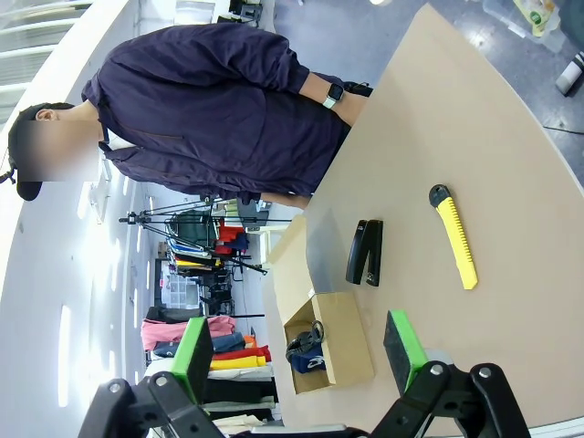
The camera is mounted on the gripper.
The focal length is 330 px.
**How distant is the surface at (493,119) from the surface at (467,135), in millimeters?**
about 46 millimeters

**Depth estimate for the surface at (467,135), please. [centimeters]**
about 38 centimeters

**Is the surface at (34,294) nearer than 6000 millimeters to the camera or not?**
yes

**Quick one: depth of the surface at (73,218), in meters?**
about 3.27 meters

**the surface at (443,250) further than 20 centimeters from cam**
yes

